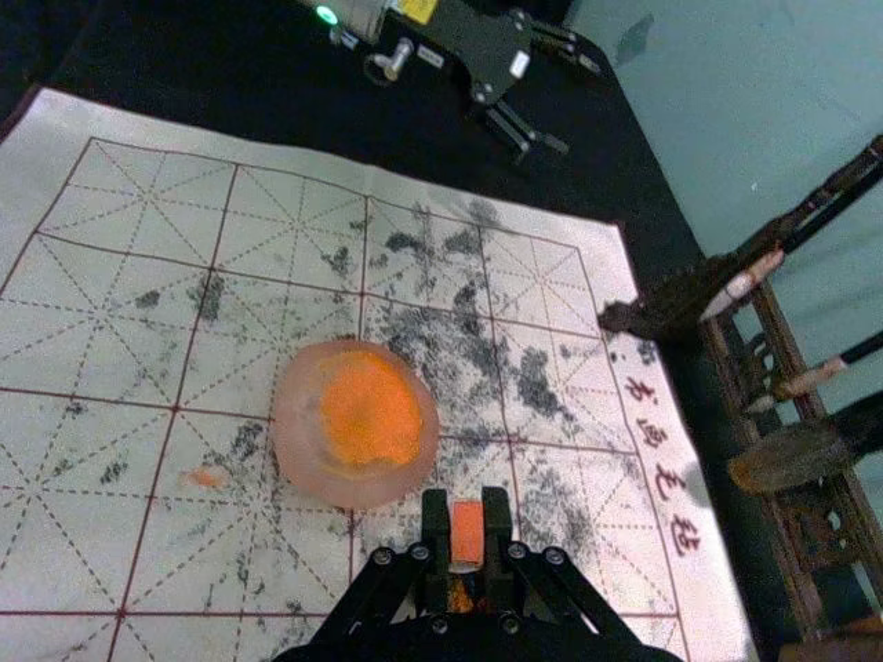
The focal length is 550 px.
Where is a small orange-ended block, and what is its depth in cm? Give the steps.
Pixel: (467, 523)
Edge pixels: (467, 501), (467, 563)
Size in the image = 563 - 501 = 62 px
True size ~ 1.7 cm
Depth = focal length * true size / size in the image = 550 * 1.7 / 62 = 15.1 cm
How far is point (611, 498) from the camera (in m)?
0.348
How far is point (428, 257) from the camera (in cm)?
41.9
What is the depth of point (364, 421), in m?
0.309
